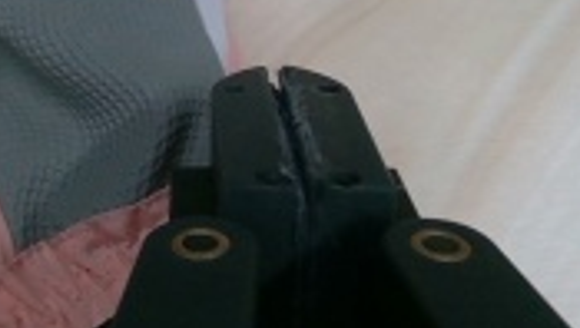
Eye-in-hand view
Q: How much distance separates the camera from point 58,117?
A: Roughly 5.5 inches.
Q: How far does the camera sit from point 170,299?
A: I'd estimate 2.6 inches.
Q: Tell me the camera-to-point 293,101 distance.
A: 4.3 inches or so.
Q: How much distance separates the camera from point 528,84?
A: Close to 6.6 inches.
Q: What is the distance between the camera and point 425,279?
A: It's roughly 2.8 inches from the lens.
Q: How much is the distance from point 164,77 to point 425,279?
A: About 3.3 inches, straight-line.
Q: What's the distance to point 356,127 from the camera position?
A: I'd say 3.8 inches.
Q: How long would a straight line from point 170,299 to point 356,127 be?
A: Around 1.6 inches, point to point.
